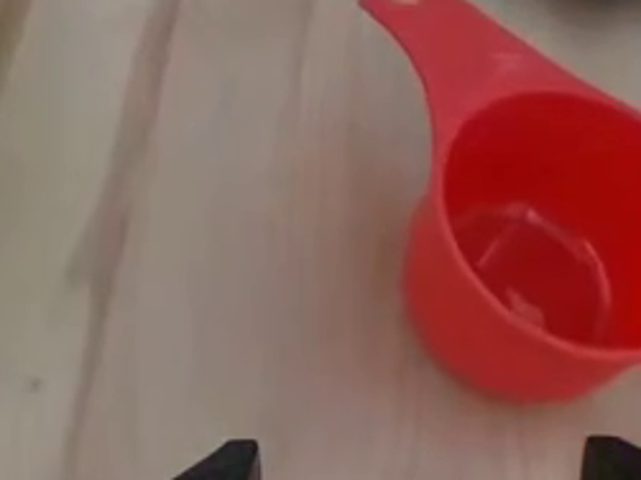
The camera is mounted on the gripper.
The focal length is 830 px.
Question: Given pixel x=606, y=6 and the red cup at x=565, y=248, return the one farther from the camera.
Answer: pixel x=606, y=6

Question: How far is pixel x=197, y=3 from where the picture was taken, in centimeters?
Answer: 30.2 centimeters

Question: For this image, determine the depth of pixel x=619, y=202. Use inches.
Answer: 9.8 inches

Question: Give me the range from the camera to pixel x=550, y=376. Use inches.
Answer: 8.3 inches

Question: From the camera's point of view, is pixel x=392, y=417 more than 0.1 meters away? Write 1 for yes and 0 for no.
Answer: 1

